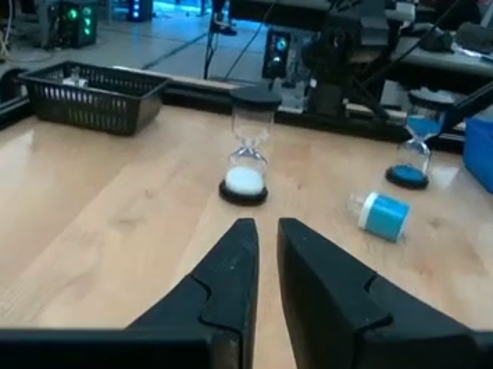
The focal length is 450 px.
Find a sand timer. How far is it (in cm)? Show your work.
Pixel: (429, 103)
Opposite edges: (405, 187), (433, 91)
Size in pixels = sqrt((433 - 405)^2 + (187 - 91)^2) = 100 px
Actual size: about 10.5 cm
Depth = focal length * actual size / size in pixels = 450 * 10.5 / 100 = 47.2 cm
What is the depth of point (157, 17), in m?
5.06
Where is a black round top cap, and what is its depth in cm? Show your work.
Pixel: (253, 99)
Opposite edges: (231, 99), (281, 99)
Size in pixels = 281 - 231 = 50 px
Actual size: about 4.4 cm
Depth = focal length * actual size / size in pixels = 450 * 4.4 / 50 = 39.6 cm
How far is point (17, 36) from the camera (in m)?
4.38
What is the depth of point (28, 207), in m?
0.36
